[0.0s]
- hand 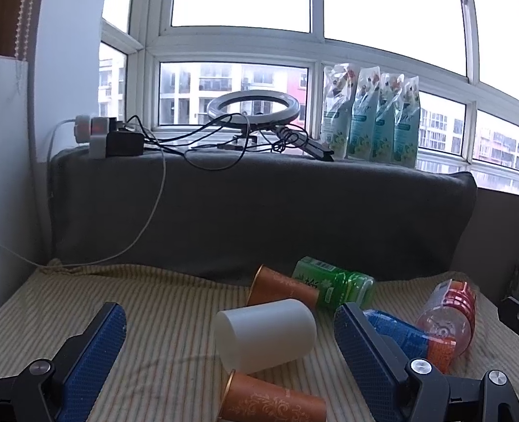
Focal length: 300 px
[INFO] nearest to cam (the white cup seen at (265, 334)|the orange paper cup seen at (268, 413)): The orange paper cup.
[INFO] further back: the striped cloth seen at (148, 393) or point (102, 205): Point (102, 205).
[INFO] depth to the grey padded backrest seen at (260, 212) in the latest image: 49.1 centimeters.
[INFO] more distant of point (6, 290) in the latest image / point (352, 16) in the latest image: Point (352, 16) in the latest image.
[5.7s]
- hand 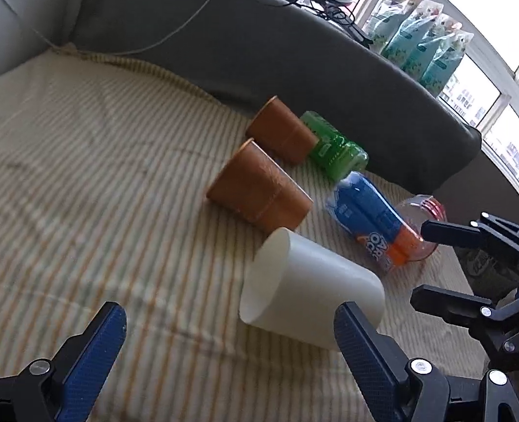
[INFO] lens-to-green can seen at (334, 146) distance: 41.9 centimeters.
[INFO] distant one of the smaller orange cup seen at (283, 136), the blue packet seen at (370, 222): The smaller orange cup.
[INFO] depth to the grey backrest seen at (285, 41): 43.7 centimeters.
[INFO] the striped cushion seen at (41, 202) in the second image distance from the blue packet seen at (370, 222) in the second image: 33.5 centimeters.
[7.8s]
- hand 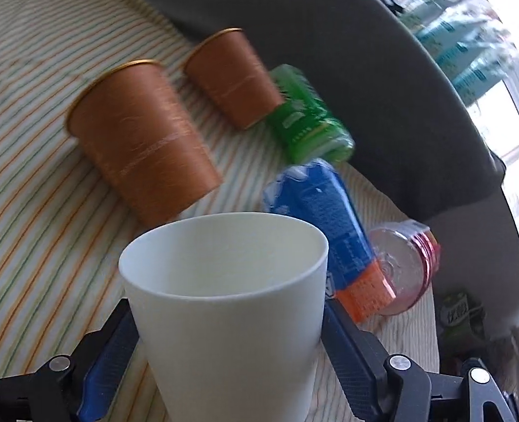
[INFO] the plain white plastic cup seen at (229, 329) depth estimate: 7.4 centimeters.
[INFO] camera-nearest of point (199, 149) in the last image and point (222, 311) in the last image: Point (222, 311) in the last image.
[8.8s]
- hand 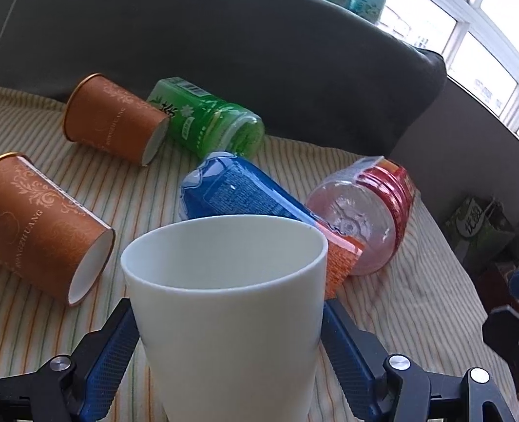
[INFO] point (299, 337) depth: 8.8 centimeters.
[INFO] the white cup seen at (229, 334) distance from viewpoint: 7.6 centimeters.
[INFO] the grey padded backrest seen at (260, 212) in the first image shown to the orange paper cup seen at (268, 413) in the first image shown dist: 33.7 centimeters.
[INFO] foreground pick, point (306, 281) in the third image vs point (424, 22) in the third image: Point (306, 281) in the third image.
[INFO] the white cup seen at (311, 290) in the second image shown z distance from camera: 18.6 centimeters.
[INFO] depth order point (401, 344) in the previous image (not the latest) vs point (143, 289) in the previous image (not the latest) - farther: Point (401, 344) in the previous image (not the latest).
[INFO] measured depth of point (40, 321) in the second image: 14.5 centimeters.
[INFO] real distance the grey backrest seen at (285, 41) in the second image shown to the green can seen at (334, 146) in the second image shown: 19.5 centimeters.
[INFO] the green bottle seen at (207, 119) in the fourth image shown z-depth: 25.7 centimeters.
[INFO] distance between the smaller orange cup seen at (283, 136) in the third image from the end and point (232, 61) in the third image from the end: 18.6 centimeters.
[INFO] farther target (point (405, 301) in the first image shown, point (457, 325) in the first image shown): Point (405, 301) in the first image shown.
